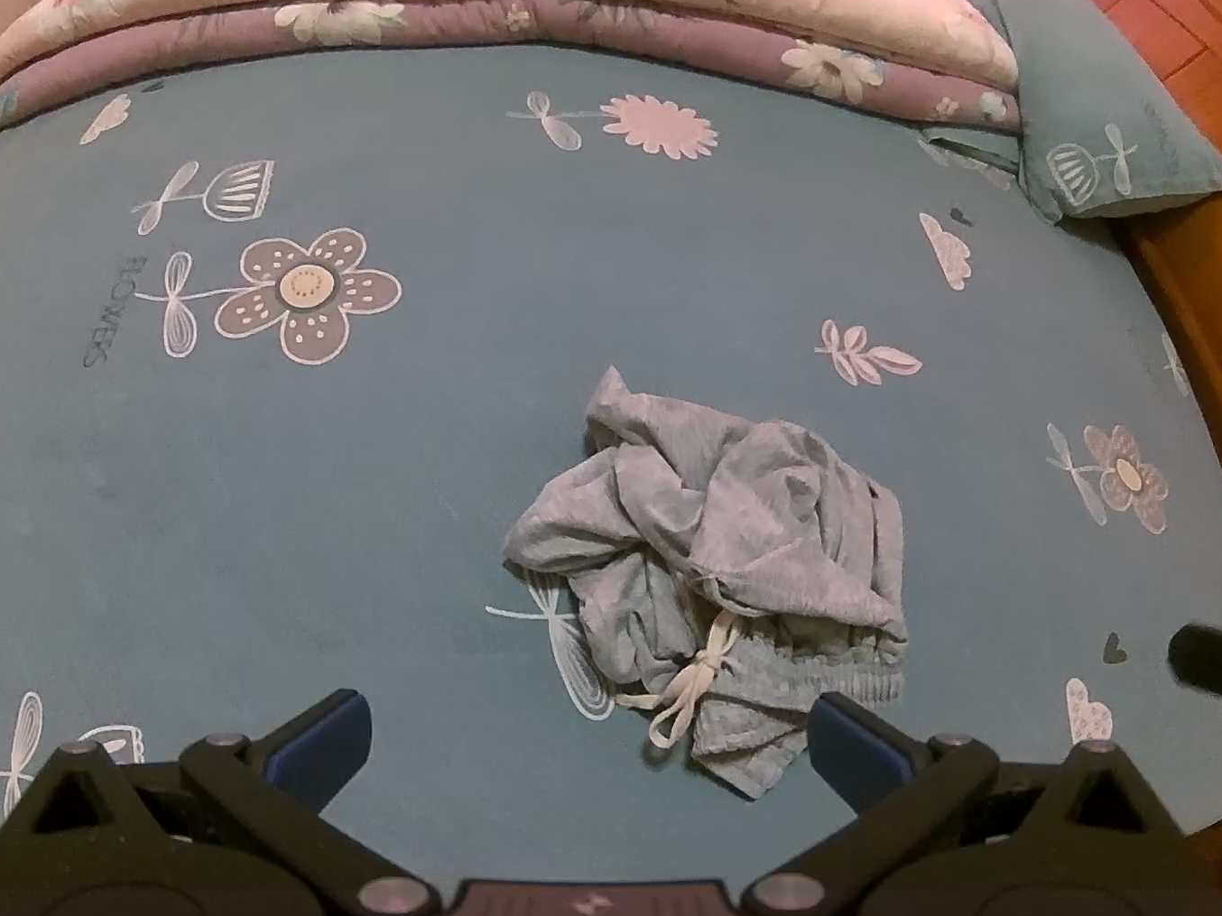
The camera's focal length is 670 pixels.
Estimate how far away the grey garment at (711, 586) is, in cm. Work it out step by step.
True size ~ 20.7 cm
Opposite edges: (637, 683), (823, 441)
Size in pixels = sqrt((823 - 637)**2 + (683 - 441)**2) = 305 px
Distance from the camera = focal length * true size / size in pixels = 670 * 20.7 / 305 = 45.5 cm
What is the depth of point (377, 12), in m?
0.690
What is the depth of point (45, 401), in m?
0.456
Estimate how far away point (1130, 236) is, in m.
0.792
